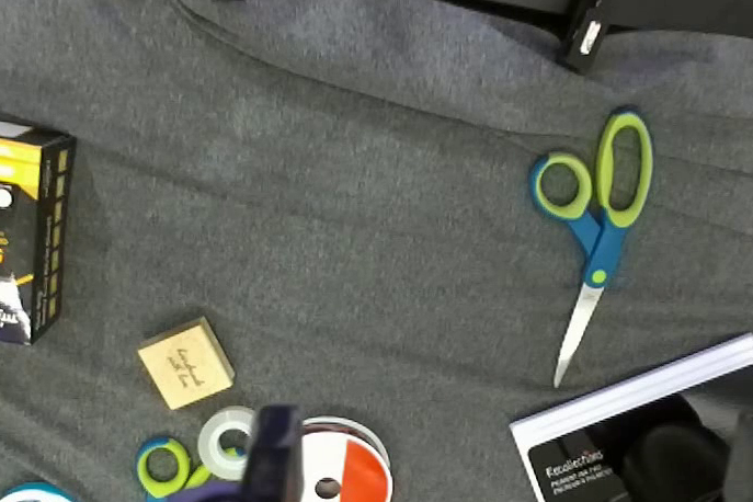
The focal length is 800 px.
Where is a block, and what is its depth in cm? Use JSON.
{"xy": [182, 355], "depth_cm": 56.2}
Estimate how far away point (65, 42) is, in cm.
50.2
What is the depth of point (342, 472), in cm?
60.8
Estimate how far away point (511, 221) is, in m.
0.566
